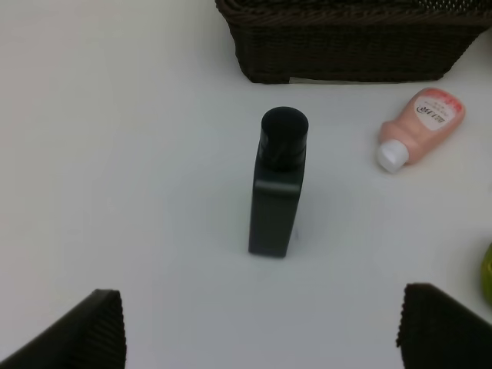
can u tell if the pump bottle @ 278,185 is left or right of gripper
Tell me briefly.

Measured against the claw, the pump bottle @ 278,185 lies right.

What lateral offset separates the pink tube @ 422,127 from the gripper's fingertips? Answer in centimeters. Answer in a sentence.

The horizontal offset in the image from the tool tip to the pink tube @ 422,127 is 16.8 centimeters to the right.

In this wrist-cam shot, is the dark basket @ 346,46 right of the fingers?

Yep.

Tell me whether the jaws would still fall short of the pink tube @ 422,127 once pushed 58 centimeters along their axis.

Nope.

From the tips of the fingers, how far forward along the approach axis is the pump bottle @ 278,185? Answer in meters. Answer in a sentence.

In the gripper's forward direction, the gap from the tips to the pump bottle @ 278,185 measures 0.190 meters.

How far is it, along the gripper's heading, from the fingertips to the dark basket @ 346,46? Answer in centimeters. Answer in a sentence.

For the fingertips to be even with the dark basket @ 346,46, the arm must advance 39.8 centimeters.

